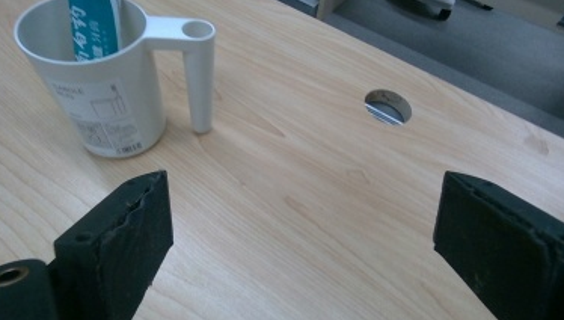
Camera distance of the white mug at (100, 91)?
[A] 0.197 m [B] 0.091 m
A
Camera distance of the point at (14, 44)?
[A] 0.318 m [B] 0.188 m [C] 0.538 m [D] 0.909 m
A
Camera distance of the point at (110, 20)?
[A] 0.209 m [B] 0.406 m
A
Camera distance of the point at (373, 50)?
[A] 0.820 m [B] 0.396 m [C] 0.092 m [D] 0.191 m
B
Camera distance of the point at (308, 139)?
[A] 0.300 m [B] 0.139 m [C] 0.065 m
A
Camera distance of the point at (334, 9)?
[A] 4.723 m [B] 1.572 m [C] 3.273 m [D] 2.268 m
B
